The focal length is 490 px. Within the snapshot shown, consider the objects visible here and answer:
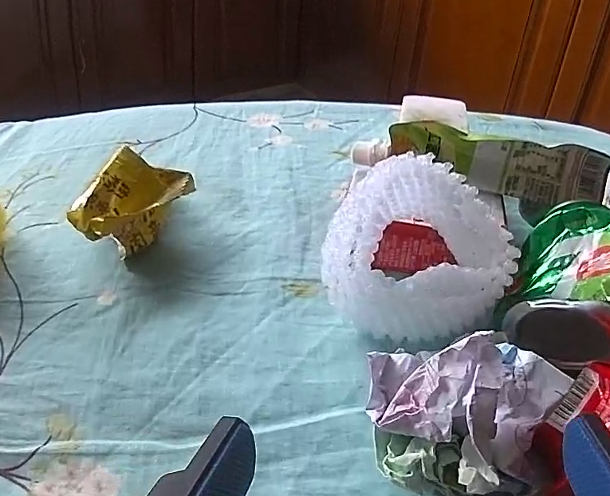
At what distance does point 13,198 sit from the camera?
1.125 feet

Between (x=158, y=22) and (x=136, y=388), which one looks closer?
(x=136, y=388)

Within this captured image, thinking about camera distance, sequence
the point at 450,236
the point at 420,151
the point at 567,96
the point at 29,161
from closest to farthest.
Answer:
1. the point at 450,236
2. the point at 420,151
3. the point at 29,161
4. the point at 567,96

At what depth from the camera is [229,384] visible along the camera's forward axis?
22.3 centimetres

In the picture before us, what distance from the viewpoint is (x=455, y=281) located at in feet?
0.669

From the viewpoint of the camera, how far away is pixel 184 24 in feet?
3.977

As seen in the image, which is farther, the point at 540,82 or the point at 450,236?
the point at 540,82

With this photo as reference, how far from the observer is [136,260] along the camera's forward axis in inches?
11.43

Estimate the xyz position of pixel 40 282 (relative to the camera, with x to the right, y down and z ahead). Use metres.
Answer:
(-0.165, 0.018, 0.275)

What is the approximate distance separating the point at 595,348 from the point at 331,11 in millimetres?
1366

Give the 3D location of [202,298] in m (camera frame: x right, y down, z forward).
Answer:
(-0.056, 0.027, 0.268)

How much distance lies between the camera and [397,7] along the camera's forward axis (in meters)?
1.203

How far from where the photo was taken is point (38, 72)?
43.48 inches

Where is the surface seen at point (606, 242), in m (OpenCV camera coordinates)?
(0.160, -0.005, 0.231)

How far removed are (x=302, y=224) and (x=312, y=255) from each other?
29 millimetres

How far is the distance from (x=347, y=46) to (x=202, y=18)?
17.97 inches

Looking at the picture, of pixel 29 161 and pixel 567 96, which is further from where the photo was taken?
pixel 567 96

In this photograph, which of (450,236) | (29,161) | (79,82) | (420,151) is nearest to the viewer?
(450,236)

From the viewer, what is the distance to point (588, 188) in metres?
0.256

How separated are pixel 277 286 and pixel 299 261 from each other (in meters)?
0.021

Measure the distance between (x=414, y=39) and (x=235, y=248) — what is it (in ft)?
3.525

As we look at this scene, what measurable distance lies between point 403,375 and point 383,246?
0.200 ft

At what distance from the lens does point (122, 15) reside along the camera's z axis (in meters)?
1.128
